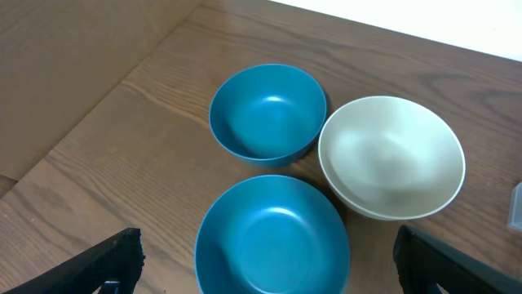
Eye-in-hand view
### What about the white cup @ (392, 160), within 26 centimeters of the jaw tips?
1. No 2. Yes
1.

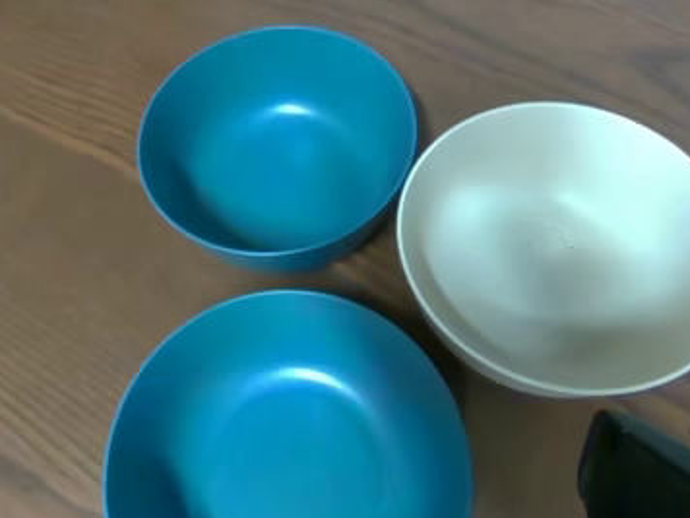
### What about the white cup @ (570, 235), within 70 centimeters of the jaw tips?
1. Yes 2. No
1.

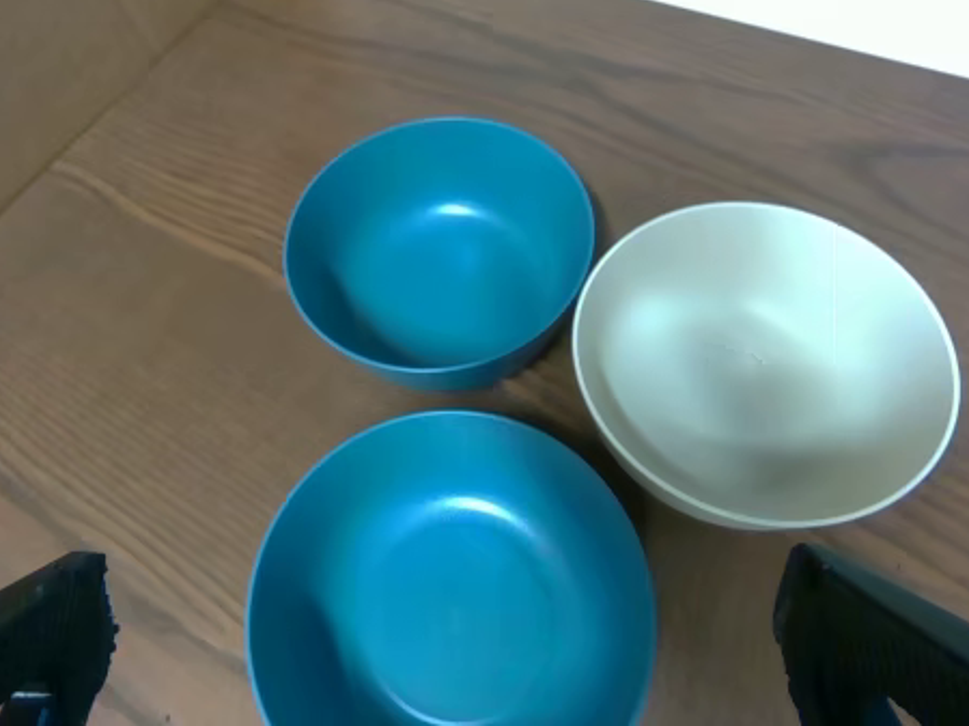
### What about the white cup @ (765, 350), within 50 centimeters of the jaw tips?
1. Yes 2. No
1.

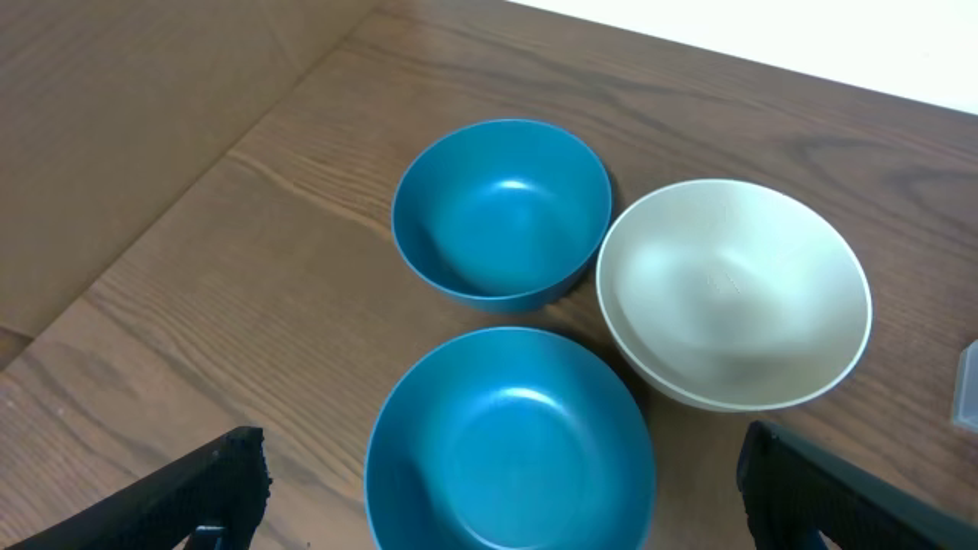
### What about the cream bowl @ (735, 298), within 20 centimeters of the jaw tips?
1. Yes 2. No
2.

